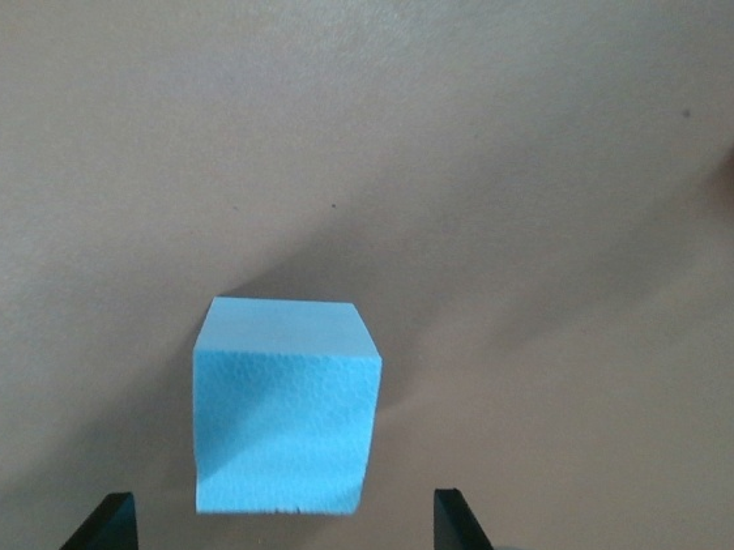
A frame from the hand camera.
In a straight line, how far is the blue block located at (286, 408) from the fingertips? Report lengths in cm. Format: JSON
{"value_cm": 3.2}
